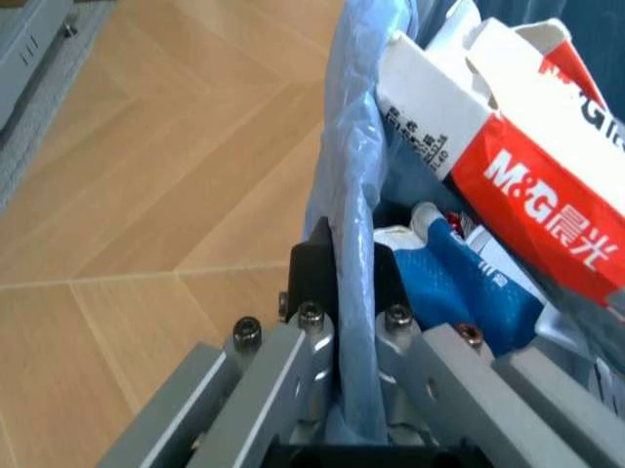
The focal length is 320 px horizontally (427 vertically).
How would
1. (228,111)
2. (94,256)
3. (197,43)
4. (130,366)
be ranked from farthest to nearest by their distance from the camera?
(197,43)
(228,111)
(94,256)
(130,366)

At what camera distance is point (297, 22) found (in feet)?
3.046

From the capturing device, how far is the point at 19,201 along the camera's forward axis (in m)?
0.677

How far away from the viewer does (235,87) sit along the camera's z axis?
2.643 ft

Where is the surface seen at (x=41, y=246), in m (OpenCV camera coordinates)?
(-0.522, 0.015, 0.618)

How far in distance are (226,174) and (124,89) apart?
403 millimetres

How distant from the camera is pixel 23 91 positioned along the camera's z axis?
2.721 feet

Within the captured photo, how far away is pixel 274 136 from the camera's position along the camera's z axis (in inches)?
28.15

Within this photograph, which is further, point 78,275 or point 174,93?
point 174,93

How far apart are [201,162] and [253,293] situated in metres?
0.282

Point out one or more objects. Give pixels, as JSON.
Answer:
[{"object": "blue-white packet", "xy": [469, 288]}, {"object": "red-and-white carton", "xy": [528, 175]}, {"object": "pale blue bag liner", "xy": [347, 166]}]

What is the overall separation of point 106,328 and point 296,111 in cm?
50.6

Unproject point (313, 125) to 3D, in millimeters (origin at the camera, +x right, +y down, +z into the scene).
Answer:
(12, -189, 722)

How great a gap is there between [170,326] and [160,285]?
0.068 metres

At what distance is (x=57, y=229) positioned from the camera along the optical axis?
2.080 ft

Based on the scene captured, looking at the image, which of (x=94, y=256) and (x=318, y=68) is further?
(x=318, y=68)

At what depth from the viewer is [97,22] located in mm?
1008

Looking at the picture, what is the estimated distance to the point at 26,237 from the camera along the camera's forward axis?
631 mm
